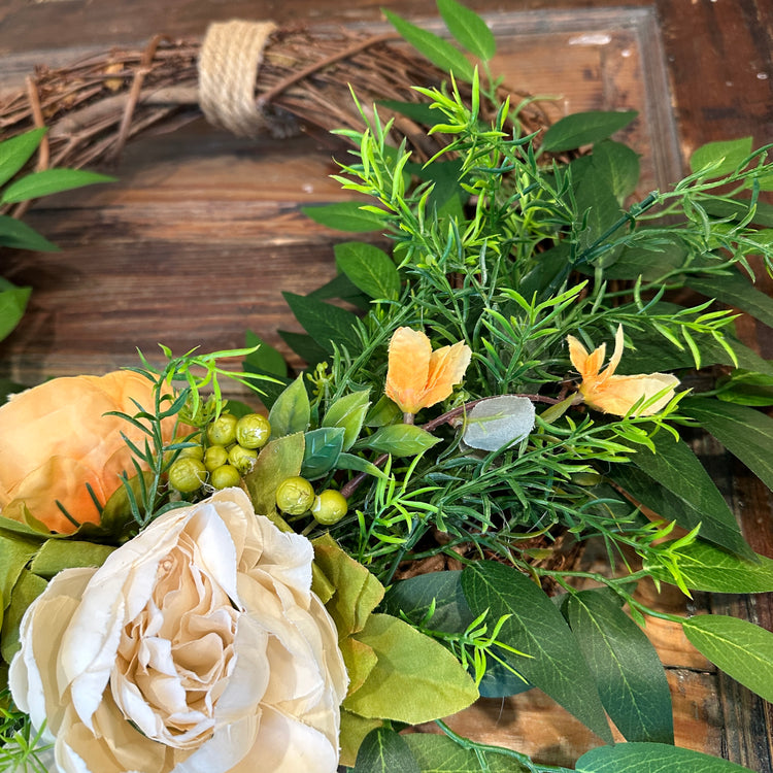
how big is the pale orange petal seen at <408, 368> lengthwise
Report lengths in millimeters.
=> 29 mm
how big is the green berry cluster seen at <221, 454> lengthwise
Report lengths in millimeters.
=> 41 mm
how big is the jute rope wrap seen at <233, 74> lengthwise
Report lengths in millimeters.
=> 62 mm
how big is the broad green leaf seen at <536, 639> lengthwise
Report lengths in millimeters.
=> 81 mm
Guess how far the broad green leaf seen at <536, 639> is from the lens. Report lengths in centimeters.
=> 38.3 cm
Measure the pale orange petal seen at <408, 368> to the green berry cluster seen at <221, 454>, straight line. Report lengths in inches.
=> 2.9 in
